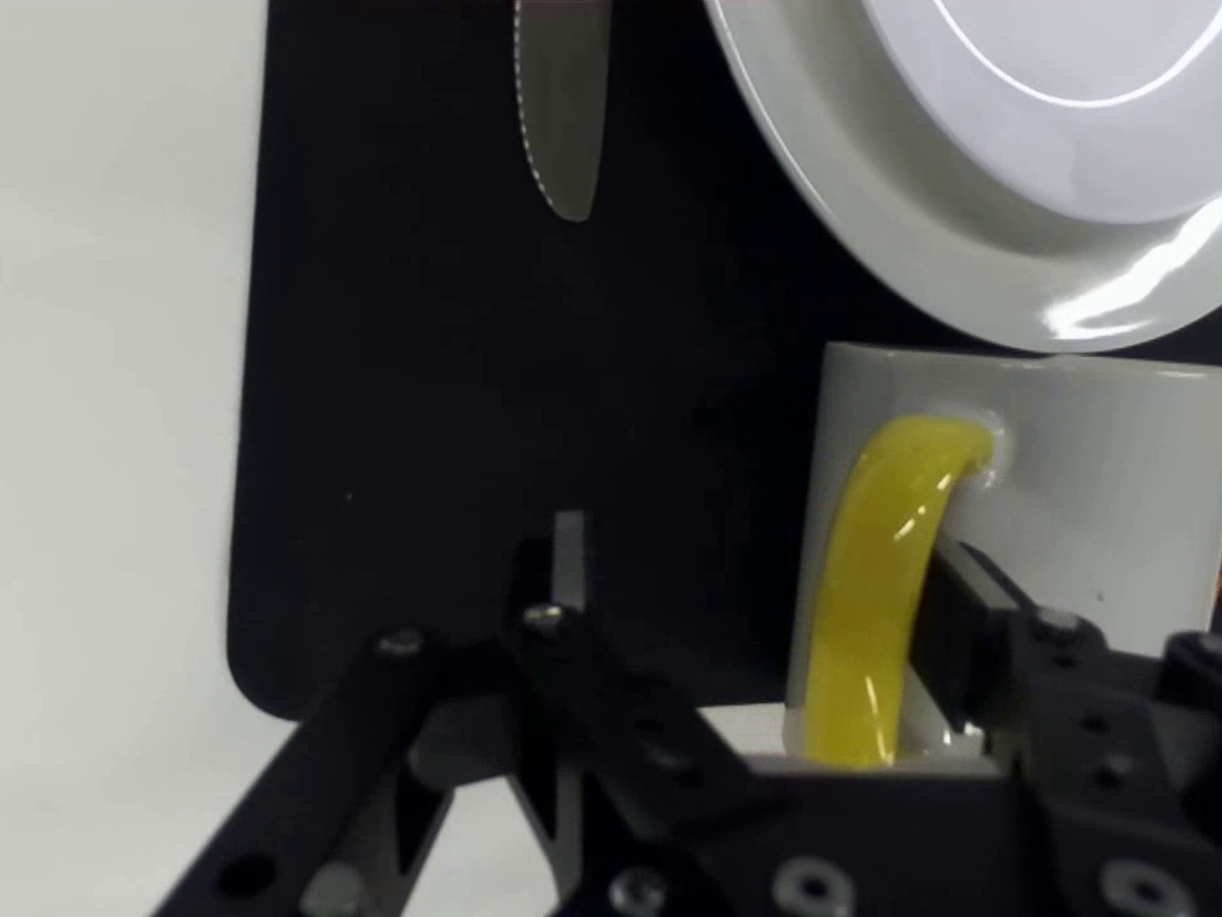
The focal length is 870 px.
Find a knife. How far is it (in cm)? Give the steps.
Location: (564, 113)
Edges: (518, 111), (603, 111)
Span in the image = 603 − 518 = 85 px
Actual span ≈ 1.9 cm
Depth = focal length × actual span / span in the image = 870 × 1.9 / 85 = 19.4 cm
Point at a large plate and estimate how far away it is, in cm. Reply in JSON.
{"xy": [1030, 287], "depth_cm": 21.2}
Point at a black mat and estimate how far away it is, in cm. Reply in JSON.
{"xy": [481, 358], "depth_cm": 19.1}
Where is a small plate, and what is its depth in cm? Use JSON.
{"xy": [1092, 140], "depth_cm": 20.9}
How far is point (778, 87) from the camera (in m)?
0.175
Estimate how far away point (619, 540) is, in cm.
21.2
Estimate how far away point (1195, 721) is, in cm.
11.1
